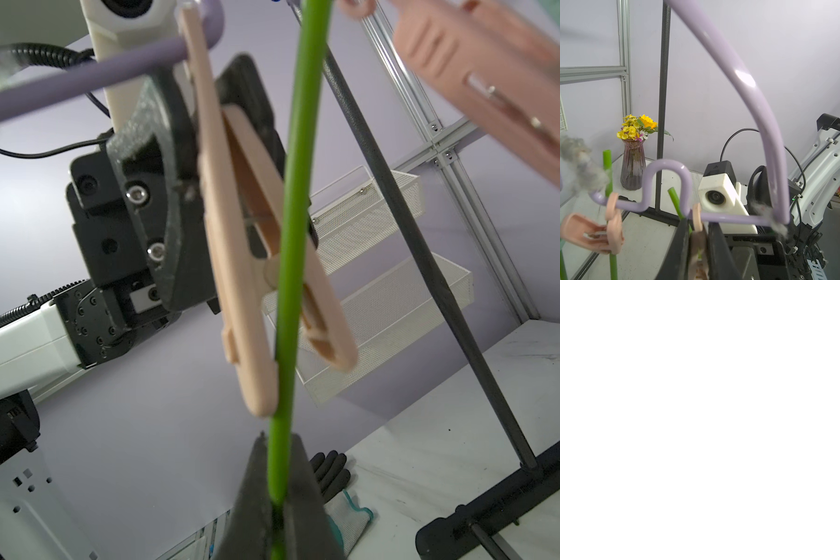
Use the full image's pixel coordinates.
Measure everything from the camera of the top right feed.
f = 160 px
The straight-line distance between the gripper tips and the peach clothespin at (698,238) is 1.9 centimetres.
